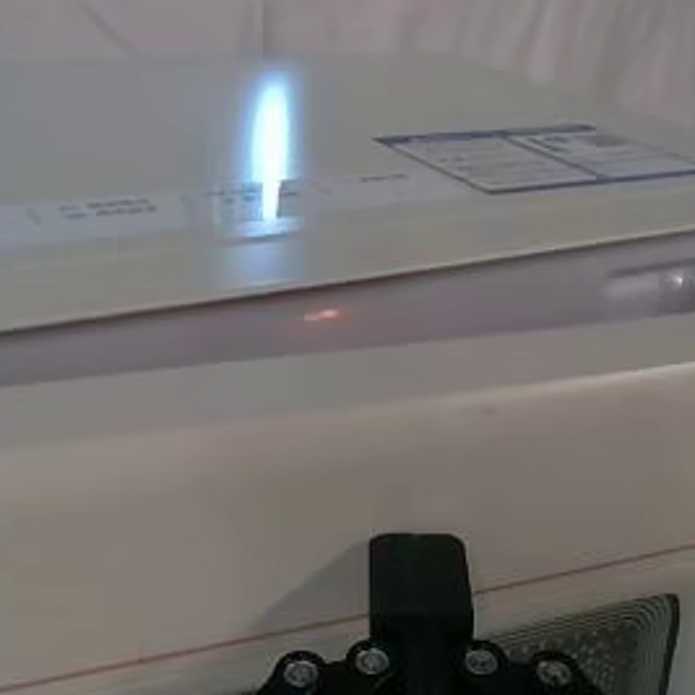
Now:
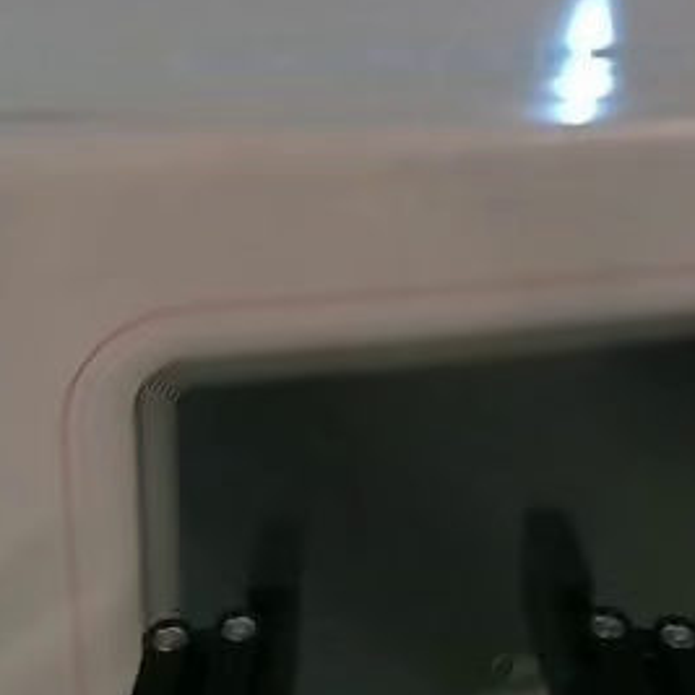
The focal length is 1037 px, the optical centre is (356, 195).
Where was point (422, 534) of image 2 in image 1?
out of view
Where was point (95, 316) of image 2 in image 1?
out of view
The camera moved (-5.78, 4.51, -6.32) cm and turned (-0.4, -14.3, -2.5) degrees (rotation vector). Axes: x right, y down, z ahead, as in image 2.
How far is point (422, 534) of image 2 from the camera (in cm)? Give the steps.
Match in image 1: out of view, so can't triangulate
Depth ~ 27.0 cm
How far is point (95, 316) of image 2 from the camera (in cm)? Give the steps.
Match in image 1: out of view, so can't triangulate
Depth ~ 21.8 cm
